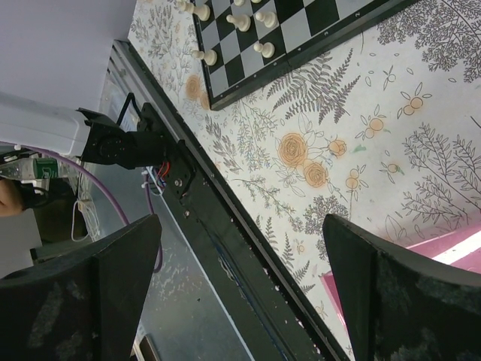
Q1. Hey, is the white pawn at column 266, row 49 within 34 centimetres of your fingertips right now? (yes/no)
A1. Yes.

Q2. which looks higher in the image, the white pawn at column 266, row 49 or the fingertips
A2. The white pawn at column 266, row 49.

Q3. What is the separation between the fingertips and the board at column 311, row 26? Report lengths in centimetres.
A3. 23.3 centimetres.

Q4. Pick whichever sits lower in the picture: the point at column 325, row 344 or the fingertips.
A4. The point at column 325, row 344.

